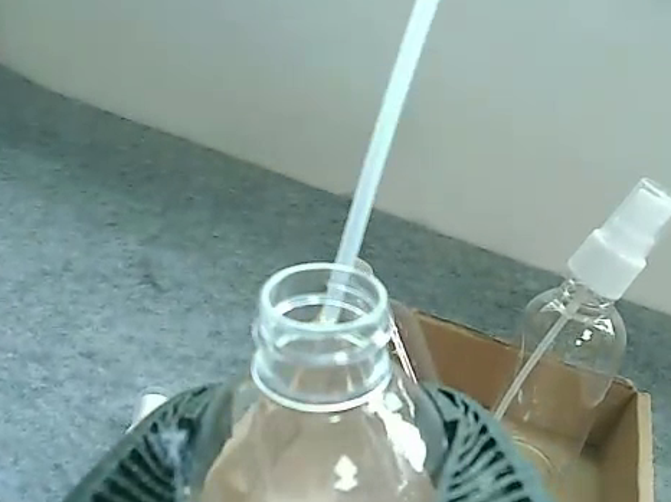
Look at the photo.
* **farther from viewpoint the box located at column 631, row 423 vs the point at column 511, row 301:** the point at column 511, row 301
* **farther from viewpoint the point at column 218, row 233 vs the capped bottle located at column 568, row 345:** the point at column 218, row 233
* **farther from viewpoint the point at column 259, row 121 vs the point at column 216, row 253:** the point at column 259, row 121
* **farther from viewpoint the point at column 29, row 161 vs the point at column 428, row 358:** the point at column 29, row 161
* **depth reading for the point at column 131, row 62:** 60 centimeters
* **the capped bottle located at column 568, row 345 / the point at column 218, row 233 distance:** 27 centimeters
